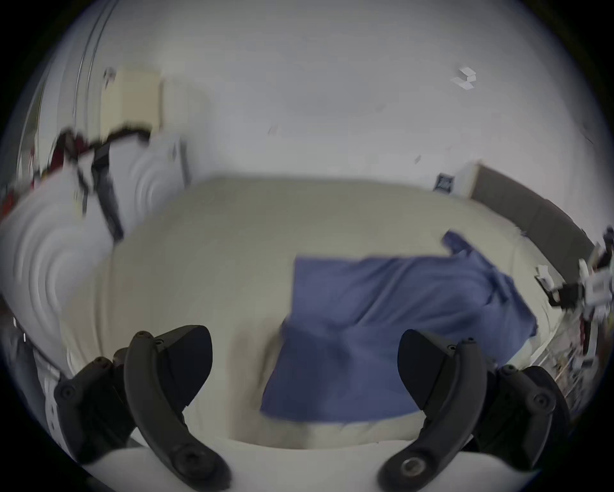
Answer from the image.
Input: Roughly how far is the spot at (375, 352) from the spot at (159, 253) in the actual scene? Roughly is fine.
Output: Roughly 575 millimeters in a straight line.
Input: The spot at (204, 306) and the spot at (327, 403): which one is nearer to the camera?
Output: The spot at (327, 403) is closest.
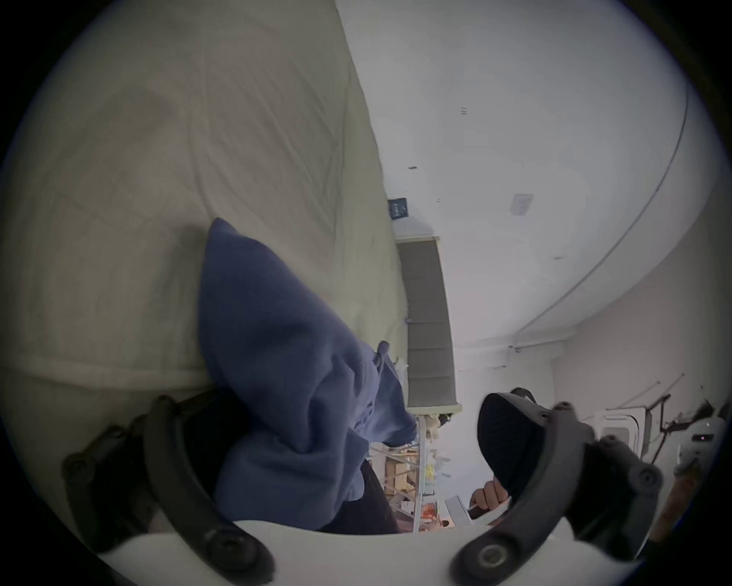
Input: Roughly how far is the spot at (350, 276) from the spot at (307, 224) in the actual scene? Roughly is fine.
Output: Roughly 136 millimeters in a straight line.
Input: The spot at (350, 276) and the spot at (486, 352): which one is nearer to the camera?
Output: The spot at (350, 276) is closest.
